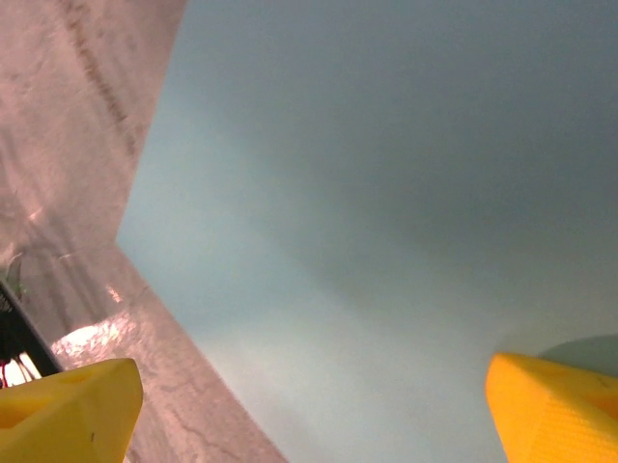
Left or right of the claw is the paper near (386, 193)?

Right.

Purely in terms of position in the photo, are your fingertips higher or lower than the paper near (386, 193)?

Lower.

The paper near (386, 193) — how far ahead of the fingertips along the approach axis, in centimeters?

About 2.8 cm.

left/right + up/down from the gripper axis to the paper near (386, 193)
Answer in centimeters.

Right 2.0 cm and up 3.7 cm.

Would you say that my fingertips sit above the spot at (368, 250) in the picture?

No.

